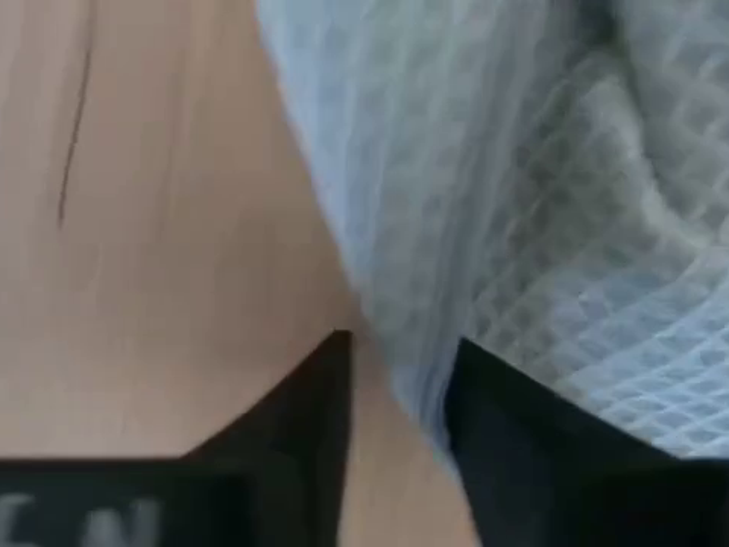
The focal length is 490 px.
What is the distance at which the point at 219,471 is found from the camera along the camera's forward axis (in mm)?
35

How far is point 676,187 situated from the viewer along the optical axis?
98mm

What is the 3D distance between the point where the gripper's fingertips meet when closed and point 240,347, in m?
0.037

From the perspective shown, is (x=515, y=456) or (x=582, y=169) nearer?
(x=515, y=456)

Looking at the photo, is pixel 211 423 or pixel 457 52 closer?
pixel 457 52

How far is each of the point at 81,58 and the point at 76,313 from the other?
0.166 feet

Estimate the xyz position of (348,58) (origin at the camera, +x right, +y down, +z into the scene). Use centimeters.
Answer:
(-0.3, -3.6, 8.3)

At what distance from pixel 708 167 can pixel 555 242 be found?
31 millimetres

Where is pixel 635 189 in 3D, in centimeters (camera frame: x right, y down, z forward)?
(5.3, -1.6, 9.7)

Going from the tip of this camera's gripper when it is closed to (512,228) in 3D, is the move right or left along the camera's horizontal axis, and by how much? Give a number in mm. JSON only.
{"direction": "right", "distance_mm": 21}

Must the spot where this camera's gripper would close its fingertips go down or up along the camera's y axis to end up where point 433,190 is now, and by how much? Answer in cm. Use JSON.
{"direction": "up", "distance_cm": 3.3}

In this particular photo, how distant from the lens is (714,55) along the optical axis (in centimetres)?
8.9

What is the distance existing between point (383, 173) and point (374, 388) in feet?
0.166

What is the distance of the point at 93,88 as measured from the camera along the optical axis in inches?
3.59

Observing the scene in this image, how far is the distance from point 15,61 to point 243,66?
0.041 meters

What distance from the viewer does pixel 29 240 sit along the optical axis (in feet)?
0.320

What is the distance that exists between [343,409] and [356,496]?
4.6 cm

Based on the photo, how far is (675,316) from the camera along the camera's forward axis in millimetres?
105

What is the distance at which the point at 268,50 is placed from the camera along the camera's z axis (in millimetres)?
93

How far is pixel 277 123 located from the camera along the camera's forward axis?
98 millimetres

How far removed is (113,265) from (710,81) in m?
0.120

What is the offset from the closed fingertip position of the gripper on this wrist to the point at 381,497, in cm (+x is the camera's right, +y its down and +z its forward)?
(-0.5, 3.9, 1.7)

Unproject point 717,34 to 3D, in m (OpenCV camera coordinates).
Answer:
(0.063, -0.043, 0.088)

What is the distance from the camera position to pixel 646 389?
0.114 meters
